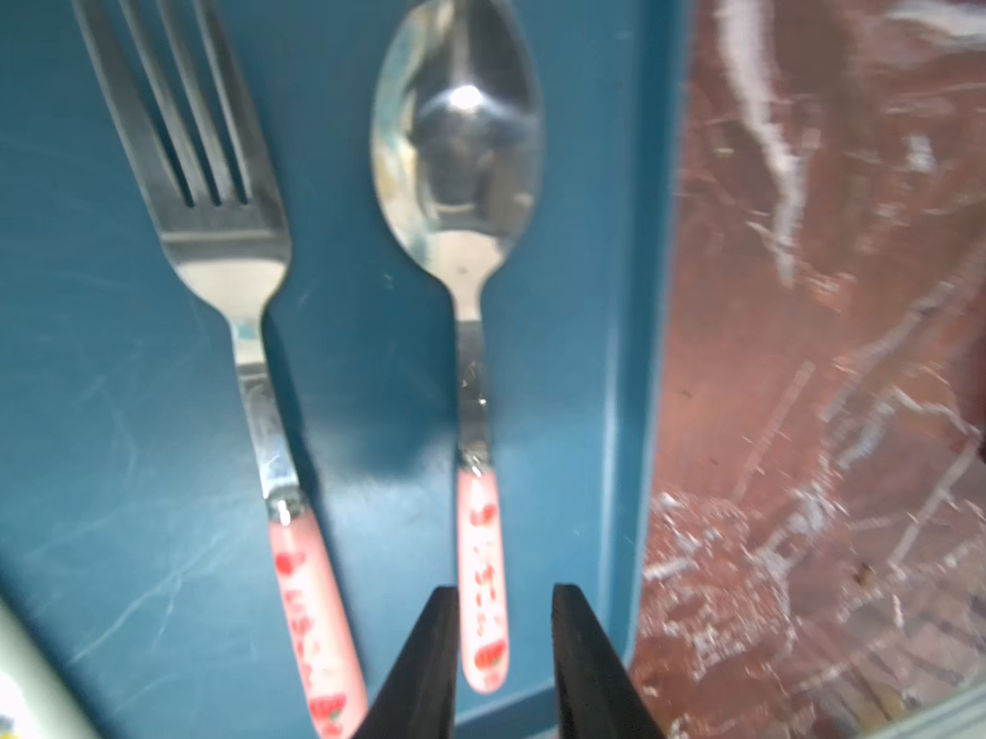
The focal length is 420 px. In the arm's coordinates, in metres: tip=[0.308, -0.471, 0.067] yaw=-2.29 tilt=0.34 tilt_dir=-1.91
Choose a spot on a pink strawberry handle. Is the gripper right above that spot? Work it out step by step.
Pink strawberry handle: at (481, 530)
Where the gripper would land: (478, 530)
Gap right in the picture ≈ 0.001 m
Gap up in the picture ≈ 0.000 m
Picture right, in the arm's axes = (cos(yaw), sin(yaw)) = (cos(-2.29), sin(-2.29)) = (-0.659, -0.752)
Picture up, in the arm's axes = (-sin(yaw), cos(yaw)) = (0.752, -0.659)
Move = gap right × picture right + gap up × picture up = 0.001 × (-0.659, -0.752) + 0.000 × (0.752, -0.659) = (-0.001, -0.001) m
Target = tip + move = (0.308, -0.471) + (-0.001, -0.001) = (0.307, -0.472) m
Length of the move = √((-0.001)² + (-0.001)²) = 0.001 m
Lined up (within 0.02 m)? 0.001 < 0.02, so yes
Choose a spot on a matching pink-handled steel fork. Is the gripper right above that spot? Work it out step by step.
Matching pink-handled steel fork: at (253, 358)
Where the gripper would land: (478, 530)
Gap right in the picture ≈ -0.048 m
Gap up in the picture ≈ 0.051 m
Picture right, in the arm's axes = (cos(yaw), sin(yaw)) = (cos(-2.29), sin(-2.29)) = (-0.659, -0.752)
Picture up, in the arm's axes = (-sin(yaw), cos(yaw)) = (0.752, -0.659)
Move = gap right × picture right + gap up × picture up = -0.048 × (-0.659, -0.752) + 0.051 × (0.752, -0.659) = (0.070, 0.002) m
Target = tip + move = (0.308, -0.471) + (0.070, 0.002) = (0.378, -0.469) m
Length of the move = √(0.070² + 0.002²) = 0.070 m
Lined up (within 0.02 m)? 0.070 ≥ 0.02, so no
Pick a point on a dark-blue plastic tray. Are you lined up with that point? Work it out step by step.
Dark-blue plastic tray: at (42, 320)
Where the gripper would land: (478, 530)
Gap right in the picture ≈ -0.085 m
Gap up in the picture ≈ 0.061 m
Picture right, in the arm's axes = (cos(yaw), sin(yaw)) = (cos(-2.29), sin(-2.29)) = (-0.659, -0.752)
Picture up, in the arm's axes = (-sin(yaw), cos(yaw)) = (0.752, -0.659)
Move = gap right × picture right + gap up × picture up = -0.085 × (-0.659, -0.752) + 0.061 × (0.752, -0.659) = (0.102, 0.024) m
Target = tip + move = (0.308, -0.471) + (0.102, 0.024) = (0.410, -0.447) m
Length of the move = √(0.102² + 0.024²) = 0.105 m
Lined up (within 0.02 m)? 0.105 ≥ 0.02, so no
